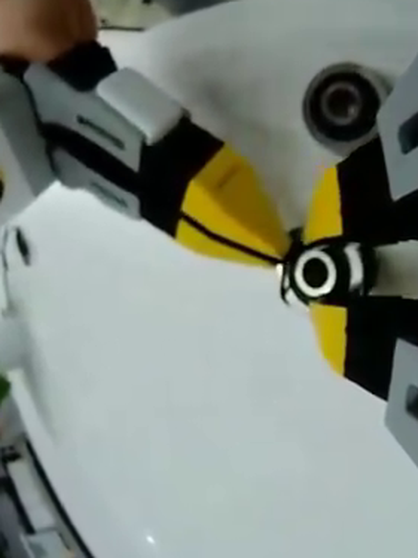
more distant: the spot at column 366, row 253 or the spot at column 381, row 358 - the spot at column 366, row 253
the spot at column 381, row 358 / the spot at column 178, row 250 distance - 16.7 centimetres
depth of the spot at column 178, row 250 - 21.9 centimetres
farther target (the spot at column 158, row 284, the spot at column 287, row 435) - the spot at column 158, row 284
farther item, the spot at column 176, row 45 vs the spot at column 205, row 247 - the spot at column 176, row 45
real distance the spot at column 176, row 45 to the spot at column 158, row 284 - 19.1 centimetres
